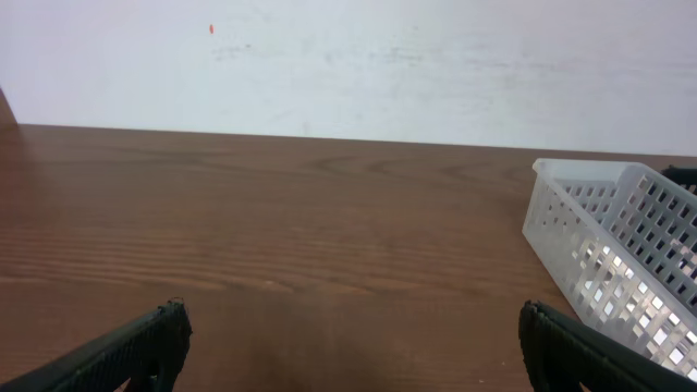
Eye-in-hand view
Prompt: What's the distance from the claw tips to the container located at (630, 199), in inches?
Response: Around 16.7 in

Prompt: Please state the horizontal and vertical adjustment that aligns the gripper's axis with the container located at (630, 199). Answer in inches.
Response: 12.1 in right, then 3.9 in down

